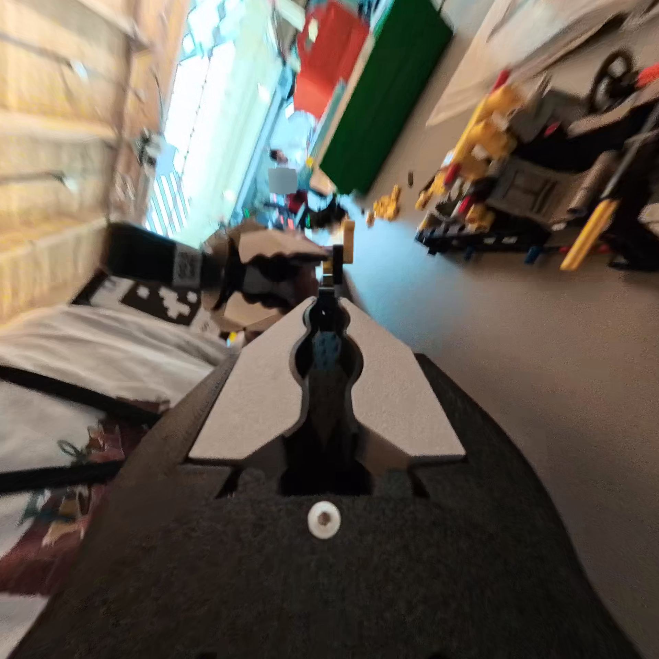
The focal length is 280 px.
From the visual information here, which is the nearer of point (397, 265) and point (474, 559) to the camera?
point (474, 559)

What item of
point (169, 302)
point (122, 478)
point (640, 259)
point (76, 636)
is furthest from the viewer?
point (169, 302)

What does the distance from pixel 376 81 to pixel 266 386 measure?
54.8cm

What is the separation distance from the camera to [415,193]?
329mm

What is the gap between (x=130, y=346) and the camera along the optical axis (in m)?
0.342

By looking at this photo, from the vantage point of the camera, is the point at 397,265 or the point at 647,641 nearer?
the point at 647,641

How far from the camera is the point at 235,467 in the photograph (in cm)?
6.2

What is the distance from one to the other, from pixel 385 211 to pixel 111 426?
0.397 m

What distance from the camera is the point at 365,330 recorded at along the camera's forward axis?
10.7 centimetres

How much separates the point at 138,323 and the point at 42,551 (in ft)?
0.894

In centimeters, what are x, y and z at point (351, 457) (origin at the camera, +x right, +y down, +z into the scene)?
(1.6, 9.2, 19.9)

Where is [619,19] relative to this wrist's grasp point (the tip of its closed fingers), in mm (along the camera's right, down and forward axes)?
(173, -169, 12)

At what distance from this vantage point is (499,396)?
0.140m

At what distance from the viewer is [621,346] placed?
0.344 ft

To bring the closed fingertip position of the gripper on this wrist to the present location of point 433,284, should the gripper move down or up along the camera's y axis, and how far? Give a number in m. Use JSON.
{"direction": "up", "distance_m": 0.022}

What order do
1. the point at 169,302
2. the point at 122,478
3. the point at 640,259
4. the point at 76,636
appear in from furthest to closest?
the point at 169,302
the point at 640,259
the point at 122,478
the point at 76,636

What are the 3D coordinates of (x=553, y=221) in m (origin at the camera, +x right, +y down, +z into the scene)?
(0.105, -0.051, 0.130)

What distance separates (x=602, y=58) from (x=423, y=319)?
7.25 inches

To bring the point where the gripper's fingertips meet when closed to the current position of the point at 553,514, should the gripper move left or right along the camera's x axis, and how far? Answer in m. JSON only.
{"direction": "right", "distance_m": 0.044}

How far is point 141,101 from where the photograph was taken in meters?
4.133

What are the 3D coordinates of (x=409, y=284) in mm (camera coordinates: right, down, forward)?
(75, -42, 259)

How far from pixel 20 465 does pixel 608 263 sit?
38.6 cm

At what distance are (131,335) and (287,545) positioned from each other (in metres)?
0.412

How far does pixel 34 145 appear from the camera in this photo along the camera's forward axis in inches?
120.94

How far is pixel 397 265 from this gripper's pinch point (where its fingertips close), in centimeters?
17.3

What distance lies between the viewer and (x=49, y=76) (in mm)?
2914

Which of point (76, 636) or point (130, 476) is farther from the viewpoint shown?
point (130, 476)
